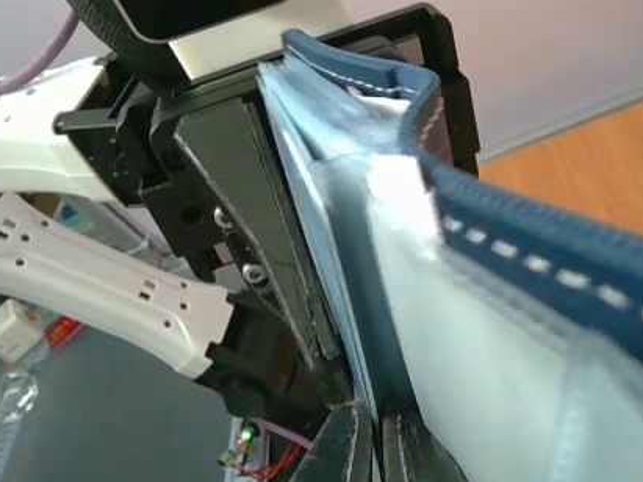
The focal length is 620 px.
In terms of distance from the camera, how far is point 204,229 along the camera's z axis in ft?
0.669

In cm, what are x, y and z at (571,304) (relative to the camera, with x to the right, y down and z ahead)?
(2.4, 0.6, 5.8)

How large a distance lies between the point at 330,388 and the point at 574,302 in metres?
0.074

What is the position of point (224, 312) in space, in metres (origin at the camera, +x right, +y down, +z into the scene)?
(-0.075, 0.056, 0.495)

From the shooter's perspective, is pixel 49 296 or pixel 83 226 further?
pixel 83 226

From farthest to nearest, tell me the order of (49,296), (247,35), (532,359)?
(49,296) → (247,35) → (532,359)

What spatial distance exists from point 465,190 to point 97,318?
1.452 feet

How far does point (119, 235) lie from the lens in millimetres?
820

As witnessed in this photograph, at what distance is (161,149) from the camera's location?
173mm

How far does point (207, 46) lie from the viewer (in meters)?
0.170

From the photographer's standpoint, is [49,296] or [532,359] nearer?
[532,359]

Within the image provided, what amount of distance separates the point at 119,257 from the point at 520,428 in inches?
17.50

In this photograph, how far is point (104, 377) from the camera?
78.9 cm

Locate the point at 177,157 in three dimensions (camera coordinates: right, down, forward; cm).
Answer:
(-4.1, -2.4, 17.8)

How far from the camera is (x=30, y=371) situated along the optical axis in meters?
0.871

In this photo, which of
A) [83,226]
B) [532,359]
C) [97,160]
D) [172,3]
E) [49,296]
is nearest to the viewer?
[532,359]

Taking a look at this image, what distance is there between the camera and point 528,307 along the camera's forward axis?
0.203 ft

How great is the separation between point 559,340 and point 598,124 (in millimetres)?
643

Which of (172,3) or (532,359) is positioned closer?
(532,359)

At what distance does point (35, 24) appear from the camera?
65.0 centimetres

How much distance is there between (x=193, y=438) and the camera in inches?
25.70

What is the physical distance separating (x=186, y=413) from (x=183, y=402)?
1.7 centimetres

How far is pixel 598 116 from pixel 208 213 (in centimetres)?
59.3
